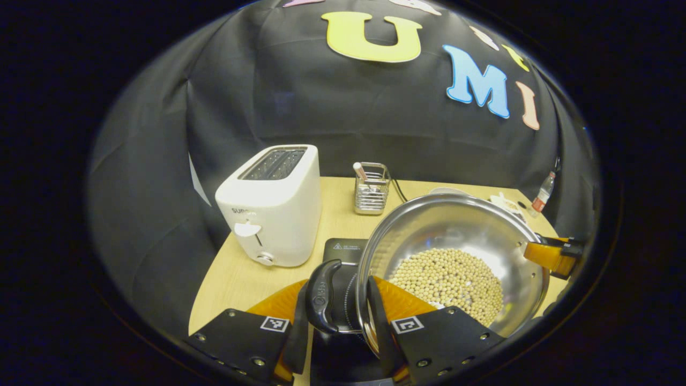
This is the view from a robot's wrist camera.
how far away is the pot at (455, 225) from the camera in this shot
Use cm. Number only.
22.6
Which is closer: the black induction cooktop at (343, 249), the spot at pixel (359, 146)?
black induction cooktop at (343, 249)
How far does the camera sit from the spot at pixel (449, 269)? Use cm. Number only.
19.0
